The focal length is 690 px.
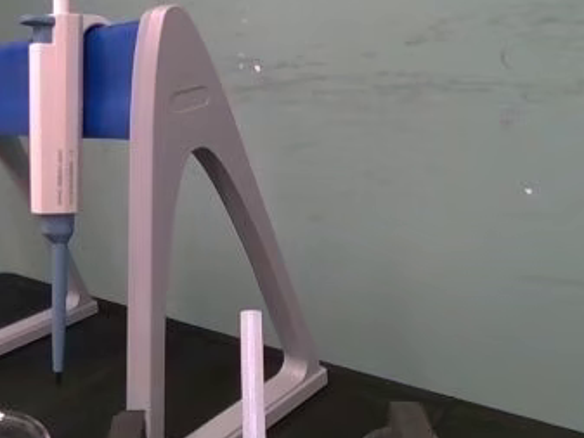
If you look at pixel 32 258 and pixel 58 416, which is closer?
pixel 58 416

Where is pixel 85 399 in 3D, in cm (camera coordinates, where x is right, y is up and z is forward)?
(-15.7, -13.7, 51.2)

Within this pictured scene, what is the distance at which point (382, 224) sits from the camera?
78.2cm

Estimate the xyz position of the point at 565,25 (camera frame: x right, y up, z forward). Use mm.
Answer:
(232, 166, 596)

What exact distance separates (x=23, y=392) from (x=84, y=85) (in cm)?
26.9

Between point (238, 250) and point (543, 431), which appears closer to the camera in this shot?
point (543, 431)

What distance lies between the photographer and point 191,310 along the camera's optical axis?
3.420ft

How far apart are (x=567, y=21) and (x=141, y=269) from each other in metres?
0.434

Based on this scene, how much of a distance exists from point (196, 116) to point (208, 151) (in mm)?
23

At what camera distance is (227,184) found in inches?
16.26

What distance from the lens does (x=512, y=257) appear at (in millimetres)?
699

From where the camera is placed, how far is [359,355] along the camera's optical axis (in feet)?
2.849

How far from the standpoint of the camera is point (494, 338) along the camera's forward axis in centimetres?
74.1

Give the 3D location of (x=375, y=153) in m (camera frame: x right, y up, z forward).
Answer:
(0.089, 0.073, 0.756)

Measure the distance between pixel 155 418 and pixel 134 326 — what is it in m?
0.052

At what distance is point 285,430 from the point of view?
0.450 metres

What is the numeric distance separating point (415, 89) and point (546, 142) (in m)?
0.138

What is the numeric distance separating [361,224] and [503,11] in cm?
28.3

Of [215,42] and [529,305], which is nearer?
[529,305]

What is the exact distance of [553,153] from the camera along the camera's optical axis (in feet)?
2.097

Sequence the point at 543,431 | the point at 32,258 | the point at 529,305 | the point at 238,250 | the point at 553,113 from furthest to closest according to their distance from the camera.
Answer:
the point at 32,258, the point at 238,250, the point at 529,305, the point at 553,113, the point at 543,431

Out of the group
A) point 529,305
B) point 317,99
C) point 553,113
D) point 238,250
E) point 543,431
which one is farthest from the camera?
point 238,250

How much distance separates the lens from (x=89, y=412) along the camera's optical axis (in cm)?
49.3
